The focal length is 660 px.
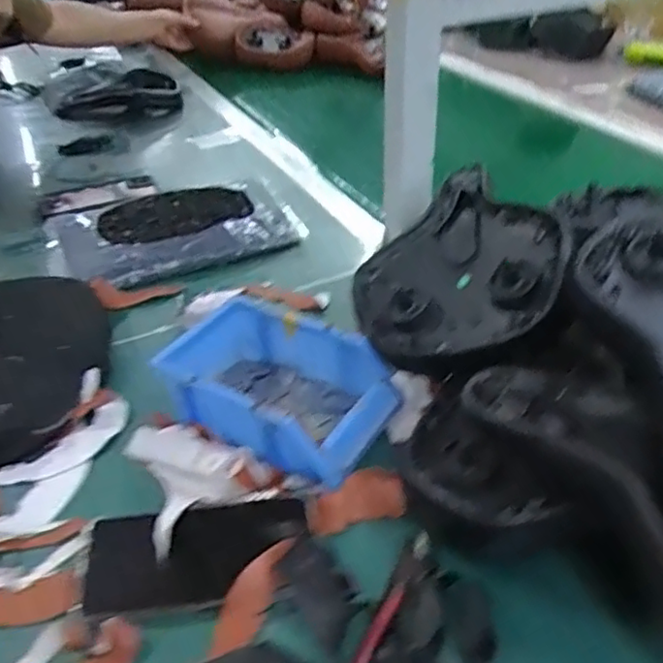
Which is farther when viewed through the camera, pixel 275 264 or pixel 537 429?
pixel 275 264

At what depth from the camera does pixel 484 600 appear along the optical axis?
434mm

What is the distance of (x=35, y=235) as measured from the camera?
3.001ft

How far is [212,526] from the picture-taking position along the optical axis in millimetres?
481

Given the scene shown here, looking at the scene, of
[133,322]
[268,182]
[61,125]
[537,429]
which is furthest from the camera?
[61,125]

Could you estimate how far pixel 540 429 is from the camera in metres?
0.42

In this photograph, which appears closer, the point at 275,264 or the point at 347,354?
the point at 347,354

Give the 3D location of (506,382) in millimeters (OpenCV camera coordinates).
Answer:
(118, 34, 444)

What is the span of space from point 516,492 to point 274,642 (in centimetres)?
18.5

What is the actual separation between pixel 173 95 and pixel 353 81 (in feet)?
1.57

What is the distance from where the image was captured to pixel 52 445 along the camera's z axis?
571 mm

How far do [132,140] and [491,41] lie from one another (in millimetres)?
1034

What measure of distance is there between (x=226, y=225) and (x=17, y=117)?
2.959ft

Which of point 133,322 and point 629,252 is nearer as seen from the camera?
point 629,252

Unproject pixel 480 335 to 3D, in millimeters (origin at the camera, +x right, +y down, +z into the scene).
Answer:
(120, 4, 531)

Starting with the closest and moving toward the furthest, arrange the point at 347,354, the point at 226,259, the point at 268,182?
1. the point at 347,354
2. the point at 226,259
3. the point at 268,182

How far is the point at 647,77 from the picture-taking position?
4.404 ft

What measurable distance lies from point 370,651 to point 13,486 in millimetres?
326

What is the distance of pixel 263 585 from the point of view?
442mm

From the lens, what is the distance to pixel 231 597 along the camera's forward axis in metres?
0.44

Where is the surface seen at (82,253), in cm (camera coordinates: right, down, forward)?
(-32.5, -10.2, 86.1)

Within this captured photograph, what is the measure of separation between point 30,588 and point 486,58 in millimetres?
1739

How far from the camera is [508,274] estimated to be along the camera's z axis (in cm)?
52.8
